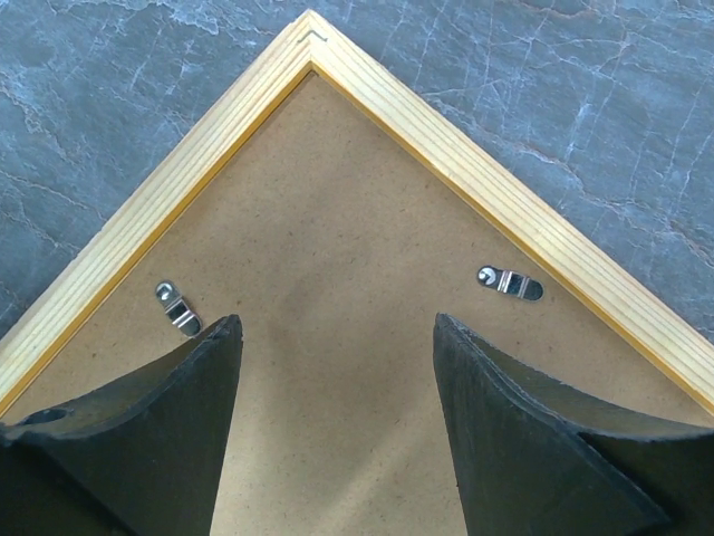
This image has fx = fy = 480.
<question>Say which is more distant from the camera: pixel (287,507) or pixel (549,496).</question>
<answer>Pixel (287,507) is the farther one.</answer>
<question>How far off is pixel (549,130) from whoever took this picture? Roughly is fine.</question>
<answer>It's about 7 in away.</answer>
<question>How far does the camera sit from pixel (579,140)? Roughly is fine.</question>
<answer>Close to 7 in.</answer>
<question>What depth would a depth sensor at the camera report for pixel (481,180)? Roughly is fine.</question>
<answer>I'd estimate 7 in.</answer>
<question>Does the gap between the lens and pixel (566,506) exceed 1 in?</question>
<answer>yes</answer>
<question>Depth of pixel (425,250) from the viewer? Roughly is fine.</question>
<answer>It's 7 in away.</answer>
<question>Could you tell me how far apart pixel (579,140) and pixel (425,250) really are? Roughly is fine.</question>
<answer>About 3 in, straight-line.</answer>
